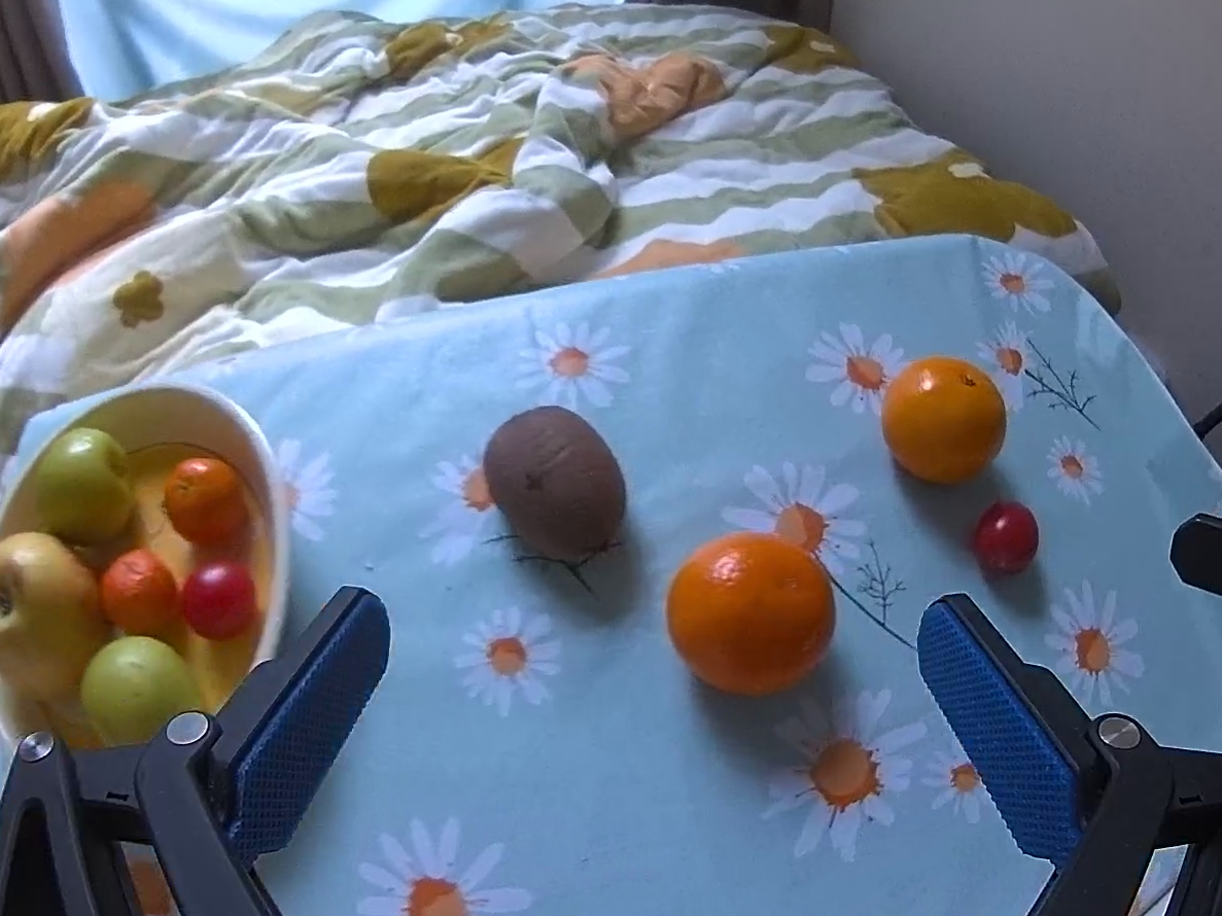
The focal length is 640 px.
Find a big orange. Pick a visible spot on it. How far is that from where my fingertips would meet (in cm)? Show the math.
Where the fingertips would meet: at (656, 578), depth ≈ 13.1 cm
Big orange: at (749, 603), depth ≈ 19.2 cm
Ahead = object depth − fingertip depth = 19.2 − 13.1 = 6.1 cm
Right of the fingertips ≈ 2.9 cm
Down from the fingertips ≈ 2.5 cm
Total distance = √(ahead² + right² + down²) = √(6.1² + 2.9² + 2.5²) = 7.2 cm
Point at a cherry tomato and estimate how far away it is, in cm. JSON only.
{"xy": [1007, 533], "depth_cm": 23.5}
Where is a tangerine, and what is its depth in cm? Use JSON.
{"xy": [206, 505], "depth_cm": 20.5}
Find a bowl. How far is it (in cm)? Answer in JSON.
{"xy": [154, 422], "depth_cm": 23.7}
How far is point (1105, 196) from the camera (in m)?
0.689
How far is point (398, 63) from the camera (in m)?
0.862
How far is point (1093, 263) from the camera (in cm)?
52.4
